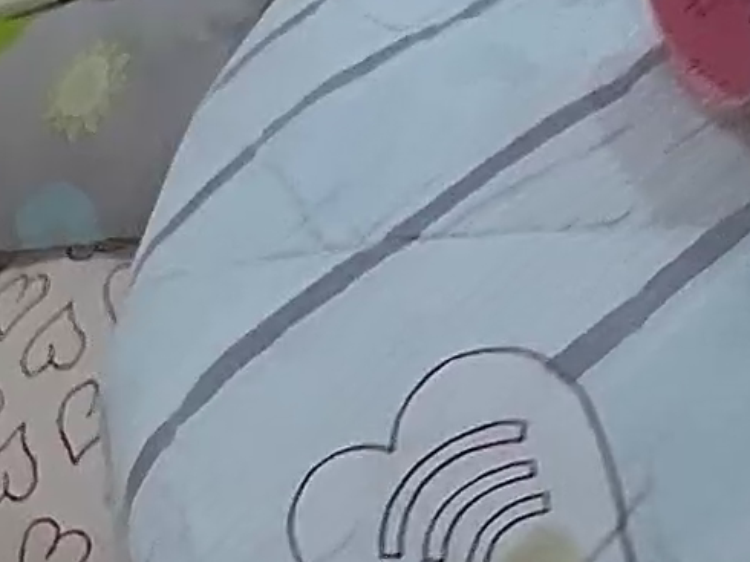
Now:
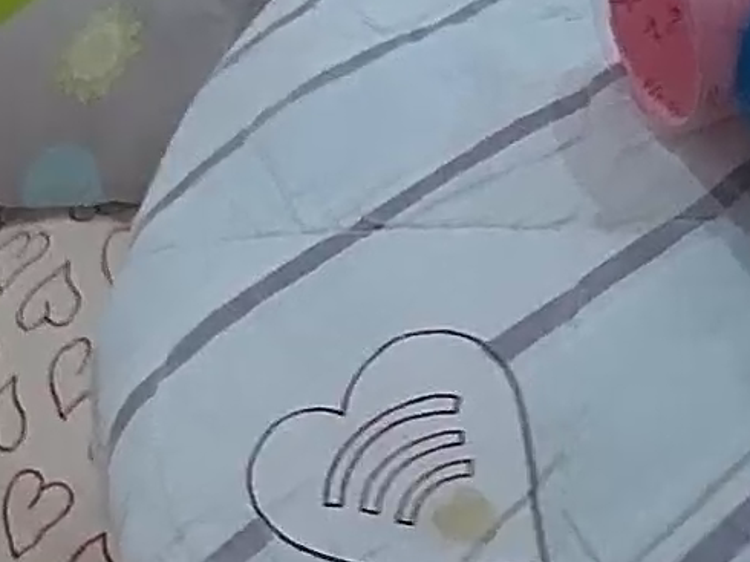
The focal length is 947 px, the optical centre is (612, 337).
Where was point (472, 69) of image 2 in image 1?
[497, 64]
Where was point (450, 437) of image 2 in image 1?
[520, 469]
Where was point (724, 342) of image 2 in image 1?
out of view
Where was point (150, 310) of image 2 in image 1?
[163, 347]
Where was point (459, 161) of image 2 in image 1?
[495, 162]
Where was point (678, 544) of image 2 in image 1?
out of view
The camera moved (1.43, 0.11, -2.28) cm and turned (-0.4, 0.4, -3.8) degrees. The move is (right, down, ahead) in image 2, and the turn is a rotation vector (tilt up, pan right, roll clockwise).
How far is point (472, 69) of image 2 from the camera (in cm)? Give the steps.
In image 1: (497, 64)
Lens distortion: too large to triangulate
Estimated depth ≈ 28.1 cm
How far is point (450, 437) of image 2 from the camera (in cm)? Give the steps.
In image 1: (520, 469)
Lens distortion: small
Without the rotation = (520, 469) rotated by (0.4, -0.4, 3.8) degrees = (505, 456)
Shift in x = 505 − 450 = 55 px
Pixels from centre = 505 − 612 = -107 px
Depth = (focal length × move right − pixels from centre × move ahead) / shift = (947 × 1.43 − (-107) × (-2.28)) / 55 = (1354.21 − 243.96) / 55 = 1110.25 / 55 = 20.2 cm
